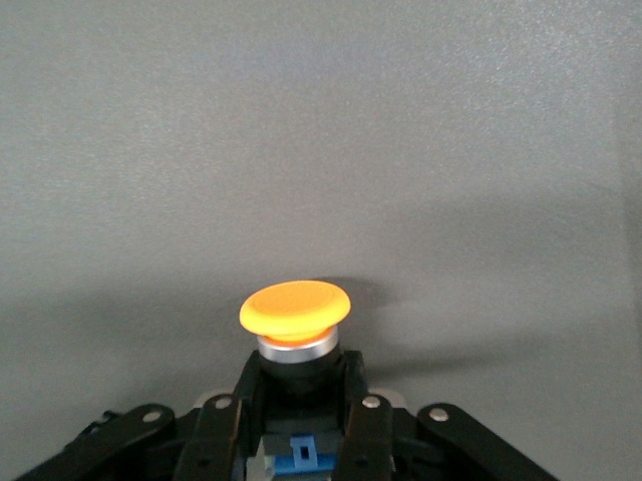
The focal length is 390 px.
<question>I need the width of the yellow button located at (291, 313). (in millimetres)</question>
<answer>39 mm</answer>
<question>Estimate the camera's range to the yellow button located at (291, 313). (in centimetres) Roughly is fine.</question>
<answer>13 cm</answer>
